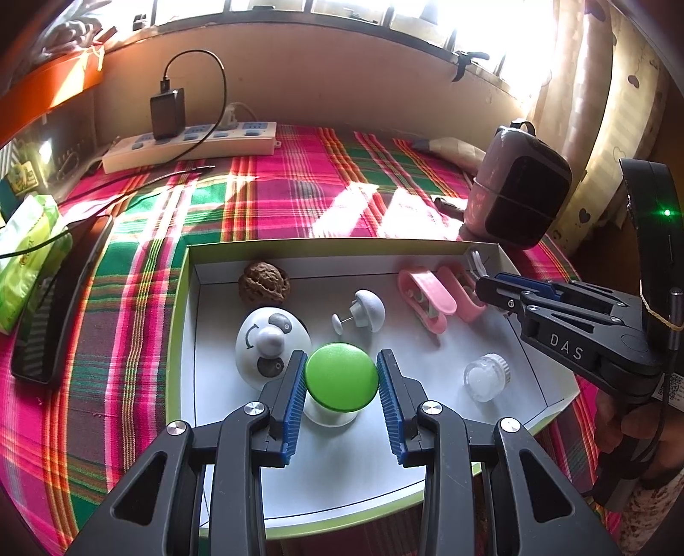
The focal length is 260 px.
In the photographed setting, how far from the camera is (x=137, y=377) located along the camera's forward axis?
0.11 m

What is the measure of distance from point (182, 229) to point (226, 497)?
0.665ft

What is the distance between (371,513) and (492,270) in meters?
0.21

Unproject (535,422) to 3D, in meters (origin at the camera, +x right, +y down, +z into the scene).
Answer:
(0.138, 0.094, 0.133)

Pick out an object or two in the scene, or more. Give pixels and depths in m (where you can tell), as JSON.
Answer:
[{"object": "green-capped knob", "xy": [342, 379], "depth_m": 0.106}, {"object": "white oval gadget", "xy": [272, 342], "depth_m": 0.120}, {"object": "small clear jar", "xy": [487, 377]}, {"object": "brown walnut", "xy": [264, 282], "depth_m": 0.138}, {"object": "white dome pin", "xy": [364, 309], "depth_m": 0.145}, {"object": "shallow box", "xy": [342, 246], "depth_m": 0.162}]

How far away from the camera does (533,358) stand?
0.543 ft

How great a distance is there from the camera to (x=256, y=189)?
23.3 centimetres

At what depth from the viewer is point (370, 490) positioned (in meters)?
0.10

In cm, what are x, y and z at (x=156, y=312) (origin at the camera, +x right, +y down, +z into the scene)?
(-11.8, 1.4, 13.8)

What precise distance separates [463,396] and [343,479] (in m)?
0.09

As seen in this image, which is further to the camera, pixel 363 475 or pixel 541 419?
pixel 541 419

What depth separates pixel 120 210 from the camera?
186 millimetres

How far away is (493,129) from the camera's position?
45.6 centimetres

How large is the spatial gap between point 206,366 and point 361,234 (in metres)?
0.16

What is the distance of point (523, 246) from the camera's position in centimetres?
25.6

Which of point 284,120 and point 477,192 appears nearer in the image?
point 477,192

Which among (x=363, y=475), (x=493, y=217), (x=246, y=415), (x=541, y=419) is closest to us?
(x=246, y=415)

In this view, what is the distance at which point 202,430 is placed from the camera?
0.07 metres
